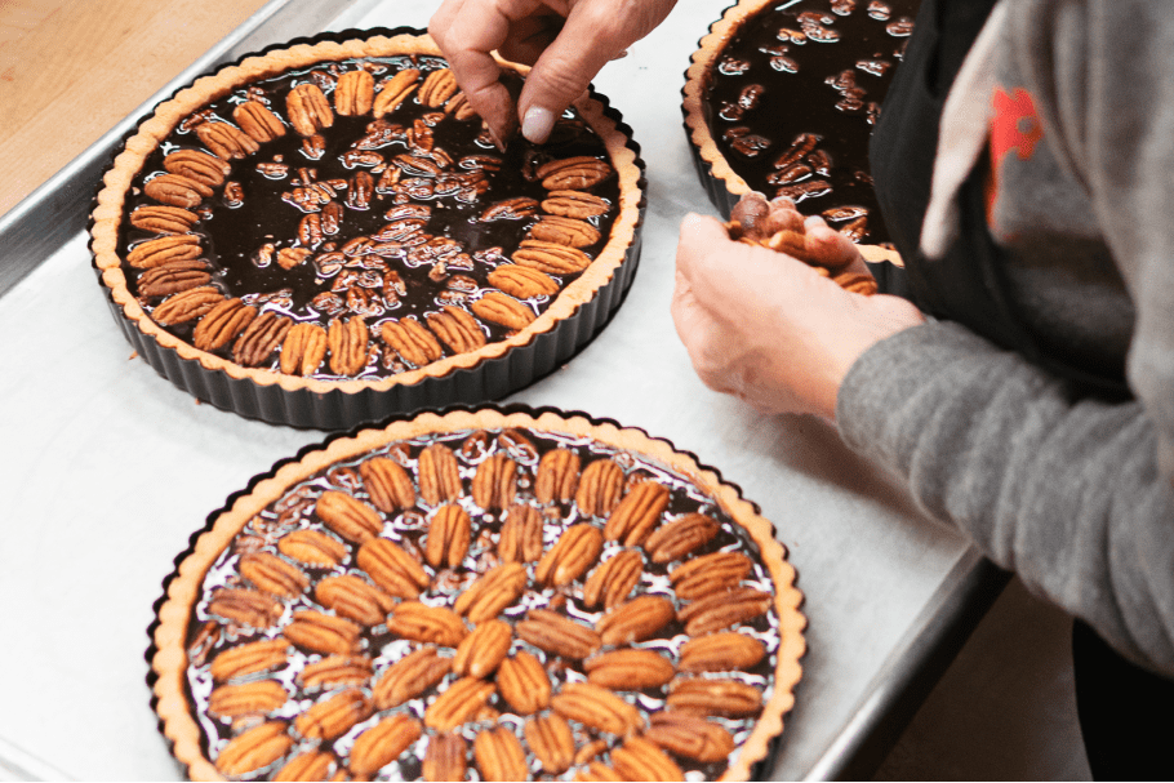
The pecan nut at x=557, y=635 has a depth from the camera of 60.4 centimeters.
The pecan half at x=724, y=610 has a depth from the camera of 60.9 centimeters.
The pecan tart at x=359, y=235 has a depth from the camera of 73.9 centimeters.
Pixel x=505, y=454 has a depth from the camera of 65.7 centimeters.
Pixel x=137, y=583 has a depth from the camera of 64.7 centimeters.
